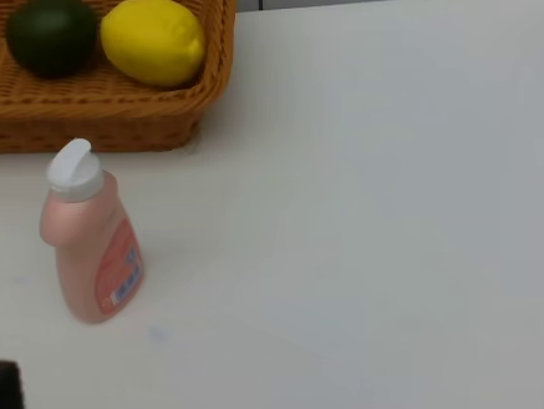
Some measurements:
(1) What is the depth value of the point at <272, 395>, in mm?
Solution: 419 mm, roughly.
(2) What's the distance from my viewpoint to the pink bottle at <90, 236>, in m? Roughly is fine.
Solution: It's 0.41 m away.
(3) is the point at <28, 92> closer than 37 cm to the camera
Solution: No.
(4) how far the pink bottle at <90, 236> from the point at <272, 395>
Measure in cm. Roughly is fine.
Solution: That's roughly 13 cm.
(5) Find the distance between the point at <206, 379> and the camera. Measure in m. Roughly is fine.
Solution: The camera is 0.43 m from the point at <206, 379>.
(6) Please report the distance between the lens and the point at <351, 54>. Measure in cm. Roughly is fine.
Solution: Roughly 64 cm.
